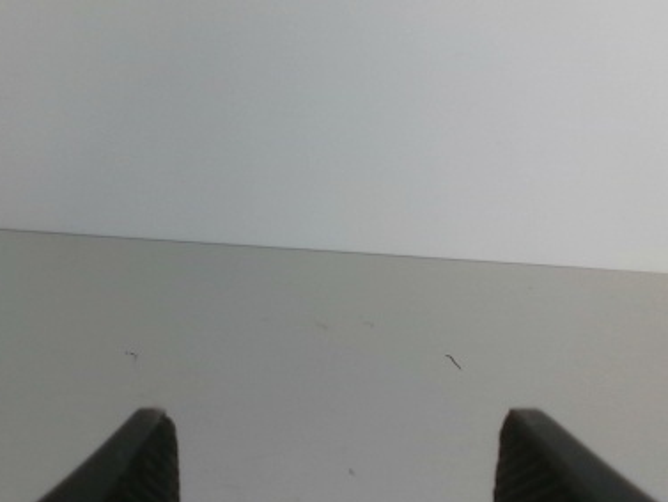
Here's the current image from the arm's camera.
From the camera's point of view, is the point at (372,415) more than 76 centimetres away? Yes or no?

No.

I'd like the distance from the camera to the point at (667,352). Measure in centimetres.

54.7 centimetres.

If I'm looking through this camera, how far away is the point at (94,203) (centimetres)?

64.3 centimetres.

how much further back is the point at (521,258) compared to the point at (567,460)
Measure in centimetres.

52.6 centimetres.

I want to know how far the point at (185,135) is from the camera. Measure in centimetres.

60.5 centimetres.

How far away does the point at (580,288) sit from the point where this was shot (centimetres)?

60.0 centimetres.

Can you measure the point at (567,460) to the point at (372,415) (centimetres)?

39.3 centimetres.

